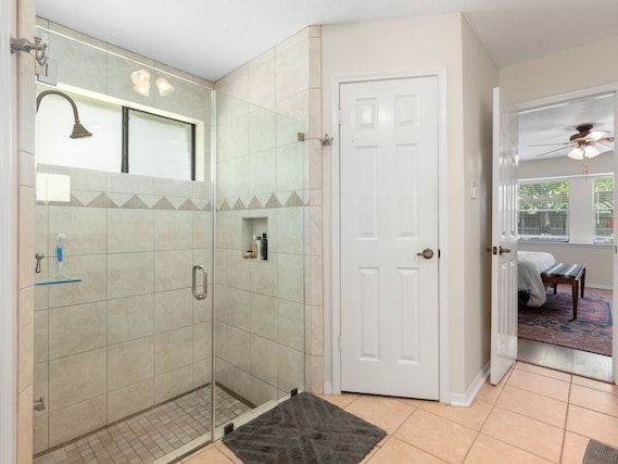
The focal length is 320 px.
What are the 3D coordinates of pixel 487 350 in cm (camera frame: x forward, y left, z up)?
(258, -141, -94)

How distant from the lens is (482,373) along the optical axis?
243 centimetres

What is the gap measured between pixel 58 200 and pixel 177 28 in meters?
1.38

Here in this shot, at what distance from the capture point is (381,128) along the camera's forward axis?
7.10 feet

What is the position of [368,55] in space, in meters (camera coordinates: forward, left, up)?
(2.16, -0.40, 1.17)

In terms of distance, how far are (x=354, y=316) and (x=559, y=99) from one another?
7.69 ft

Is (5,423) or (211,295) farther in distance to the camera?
(211,295)

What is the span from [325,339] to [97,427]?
4.99ft

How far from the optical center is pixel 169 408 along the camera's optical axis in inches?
87.4

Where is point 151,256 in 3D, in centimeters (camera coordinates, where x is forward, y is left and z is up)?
(222, 109, -17)

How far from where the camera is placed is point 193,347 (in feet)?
7.75

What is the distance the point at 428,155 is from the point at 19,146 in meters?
2.06

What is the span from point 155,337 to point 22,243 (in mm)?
1329

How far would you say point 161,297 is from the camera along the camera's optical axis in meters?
2.28

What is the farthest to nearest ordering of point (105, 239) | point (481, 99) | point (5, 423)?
point (481, 99), point (105, 239), point (5, 423)

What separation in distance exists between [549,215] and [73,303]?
779 cm

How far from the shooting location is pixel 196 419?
2.05 m

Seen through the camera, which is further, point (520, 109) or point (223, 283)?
point (520, 109)

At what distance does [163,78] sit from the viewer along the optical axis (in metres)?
2.53

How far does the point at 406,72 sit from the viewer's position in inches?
83.3

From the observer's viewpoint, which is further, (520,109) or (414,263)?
(520,109)

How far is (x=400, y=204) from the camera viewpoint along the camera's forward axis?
2156 millimetres

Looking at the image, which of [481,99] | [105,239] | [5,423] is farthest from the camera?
[481,99]
